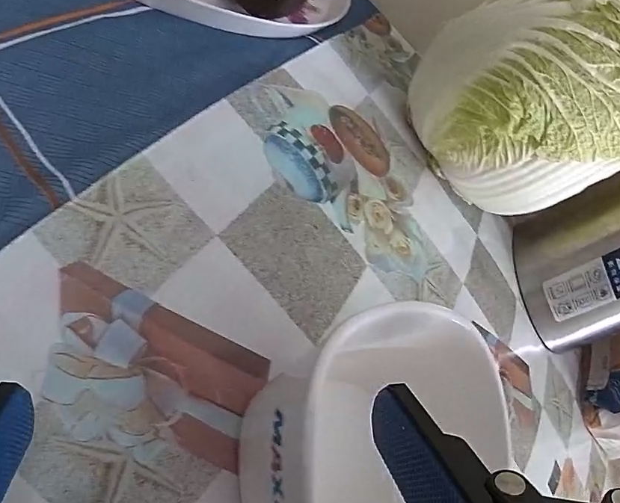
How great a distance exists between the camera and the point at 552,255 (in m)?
0.337

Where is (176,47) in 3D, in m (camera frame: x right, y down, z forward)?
(-0.066, -0.109, 0.219)

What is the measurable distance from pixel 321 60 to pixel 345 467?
0.245 metres

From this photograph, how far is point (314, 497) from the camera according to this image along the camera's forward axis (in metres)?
0.104

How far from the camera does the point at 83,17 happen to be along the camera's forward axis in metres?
0.191

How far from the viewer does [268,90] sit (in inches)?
9.68

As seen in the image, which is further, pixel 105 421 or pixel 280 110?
pixel 280 110

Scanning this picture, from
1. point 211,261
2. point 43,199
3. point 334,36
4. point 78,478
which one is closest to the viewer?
point 78,478

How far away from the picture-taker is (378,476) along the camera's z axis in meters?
0.192

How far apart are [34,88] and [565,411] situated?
0.443 metres

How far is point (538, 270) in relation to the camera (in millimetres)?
345

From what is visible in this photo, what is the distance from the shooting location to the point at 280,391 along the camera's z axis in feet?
0.454

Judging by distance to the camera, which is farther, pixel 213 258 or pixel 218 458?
pixel 213 258

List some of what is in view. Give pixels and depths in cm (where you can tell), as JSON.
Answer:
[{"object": "checked tablecloth", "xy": [172, 286], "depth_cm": 16.8}, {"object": "white bowl", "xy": [376, 469]}]

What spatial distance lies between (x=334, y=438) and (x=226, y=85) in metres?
0.181

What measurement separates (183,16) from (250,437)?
8.71 inches

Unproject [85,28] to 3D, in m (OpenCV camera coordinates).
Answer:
(-0.106, -0.114, 0.189)

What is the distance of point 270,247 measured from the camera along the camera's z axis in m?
0.204
